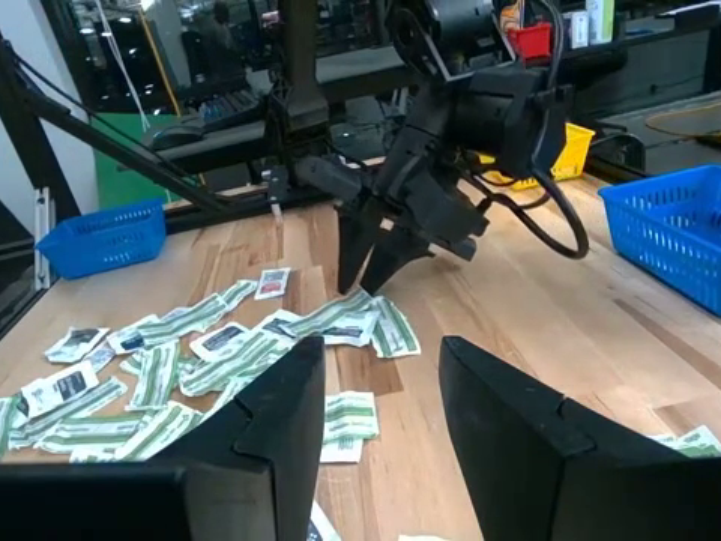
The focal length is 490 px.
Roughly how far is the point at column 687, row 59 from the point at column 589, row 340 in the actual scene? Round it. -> About 435 centimetres.
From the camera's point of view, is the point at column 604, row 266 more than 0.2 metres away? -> yes
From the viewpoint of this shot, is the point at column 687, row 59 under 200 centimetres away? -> no
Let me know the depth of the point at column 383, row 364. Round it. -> Around 36 centimetres.
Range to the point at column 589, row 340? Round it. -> The camera is 35 centimetres from the point at column 589, row 340.
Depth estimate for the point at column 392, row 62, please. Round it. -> Looks like 108 centimetres.
